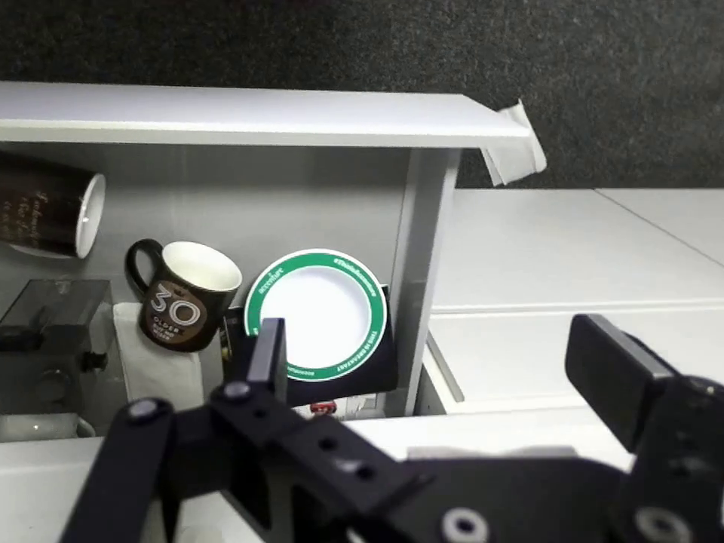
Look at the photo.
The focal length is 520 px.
Query: how far away is the open drawer at pixel (172,118) from the camera in this shot
Result: 0.429 m
Query: Depth reading at the black mug at pixel (187,304)?
Result: 0.522 m
Query: depth of the spot at (278,455)
Result: 0.091 m
Query: which of the spot at (472,332) and the spot at (317,38) does the camera see from farther away
Result: The spot at (317,38)
Query: I want to know how far the spot at (380,259) is from the camera.
Result: 0.643 m
